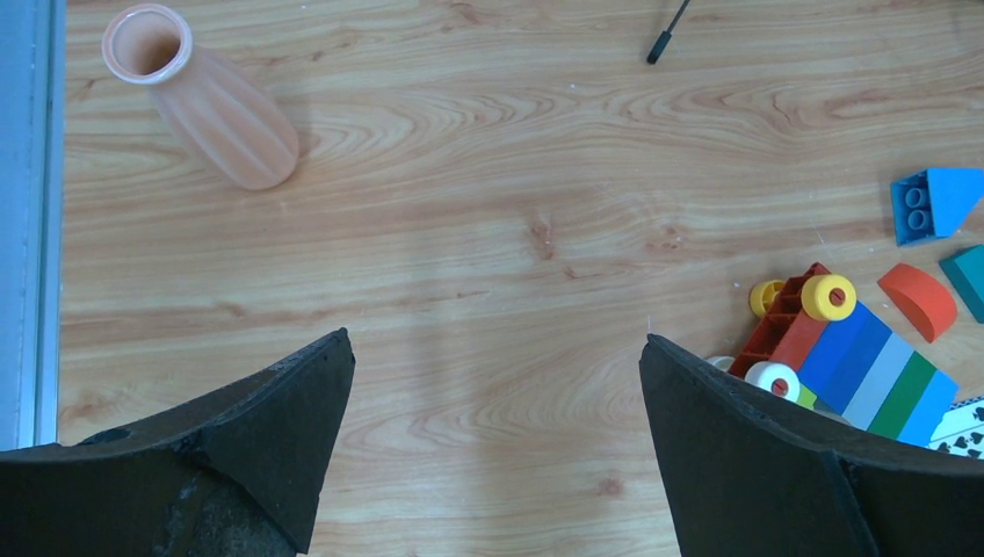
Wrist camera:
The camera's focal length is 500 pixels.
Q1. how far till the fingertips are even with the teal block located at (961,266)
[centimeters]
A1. 14.5

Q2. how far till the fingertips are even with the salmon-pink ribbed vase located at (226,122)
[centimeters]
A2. 15.1

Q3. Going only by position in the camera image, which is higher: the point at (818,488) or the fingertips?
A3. the fingertips

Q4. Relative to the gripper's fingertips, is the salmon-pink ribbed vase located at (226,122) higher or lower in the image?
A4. higher

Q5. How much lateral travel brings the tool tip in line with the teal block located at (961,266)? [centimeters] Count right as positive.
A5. +31.9

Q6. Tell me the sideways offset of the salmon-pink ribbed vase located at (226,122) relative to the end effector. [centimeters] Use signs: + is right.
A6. -14.4

